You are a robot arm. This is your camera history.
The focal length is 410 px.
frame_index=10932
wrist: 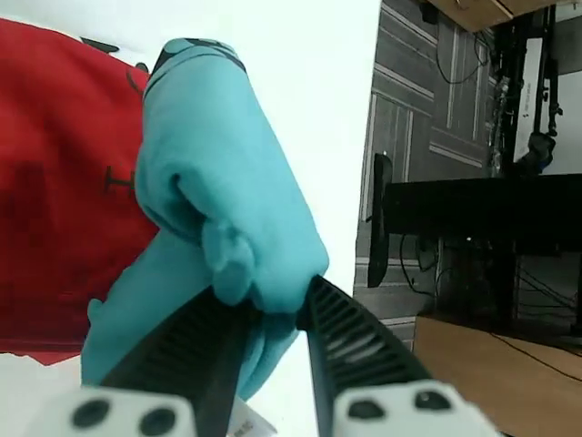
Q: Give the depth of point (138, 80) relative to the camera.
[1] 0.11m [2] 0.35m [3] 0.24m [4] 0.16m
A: [3] 0.24m
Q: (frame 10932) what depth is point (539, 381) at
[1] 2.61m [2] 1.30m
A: [2] 1.30m
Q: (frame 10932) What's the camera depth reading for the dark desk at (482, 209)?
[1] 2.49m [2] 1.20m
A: [2] 1.20m
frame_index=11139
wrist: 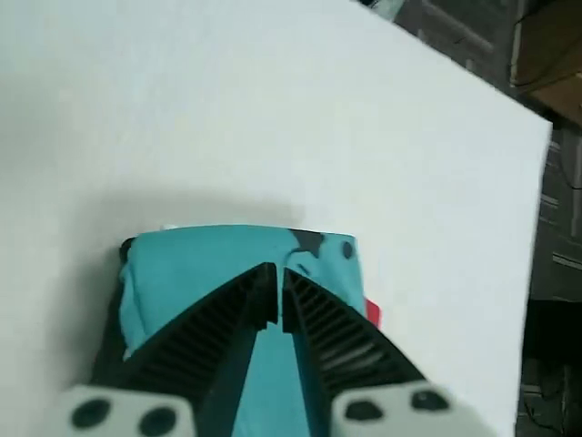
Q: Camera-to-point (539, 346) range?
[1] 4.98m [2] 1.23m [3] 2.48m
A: [2] 1.23m
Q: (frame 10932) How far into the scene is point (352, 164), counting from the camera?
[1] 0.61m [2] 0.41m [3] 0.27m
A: [2] 0.41m
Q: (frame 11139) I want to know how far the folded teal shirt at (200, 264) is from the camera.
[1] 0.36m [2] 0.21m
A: [2] 0.21m
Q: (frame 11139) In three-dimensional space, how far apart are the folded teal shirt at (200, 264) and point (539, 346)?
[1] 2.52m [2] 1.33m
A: [2] 1.33m
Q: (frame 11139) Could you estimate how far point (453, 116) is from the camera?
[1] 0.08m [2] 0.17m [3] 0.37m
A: [3] 0.37m
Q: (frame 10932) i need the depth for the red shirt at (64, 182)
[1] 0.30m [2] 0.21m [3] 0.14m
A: [2] 0.21m
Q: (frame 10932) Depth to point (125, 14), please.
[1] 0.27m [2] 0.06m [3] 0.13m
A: [1] 0.27m
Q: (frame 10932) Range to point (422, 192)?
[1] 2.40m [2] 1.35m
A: [2] 1.35m
